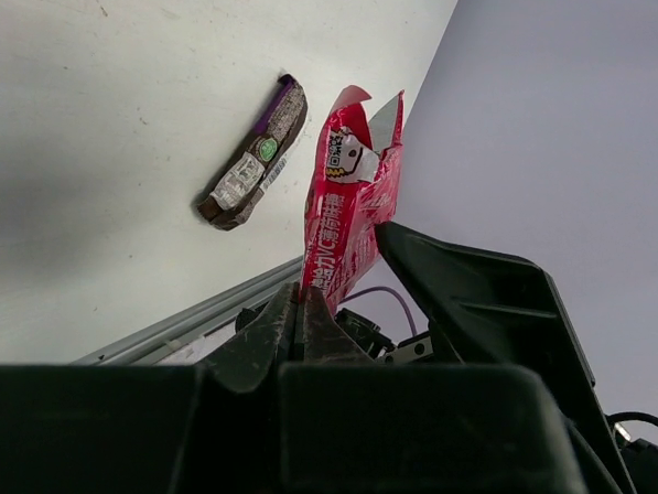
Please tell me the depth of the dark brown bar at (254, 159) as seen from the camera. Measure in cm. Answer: 30.8 centimetres, roughly.
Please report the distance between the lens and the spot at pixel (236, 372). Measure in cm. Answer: About 7.4 centimetres.
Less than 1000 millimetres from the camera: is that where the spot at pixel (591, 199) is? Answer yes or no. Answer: yes
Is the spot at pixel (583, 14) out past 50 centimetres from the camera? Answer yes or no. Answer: yes
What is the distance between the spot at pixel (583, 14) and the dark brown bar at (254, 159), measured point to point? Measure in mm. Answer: They're about 601 millimetres apart.
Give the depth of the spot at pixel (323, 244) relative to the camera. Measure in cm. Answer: 13.7 centimetres.
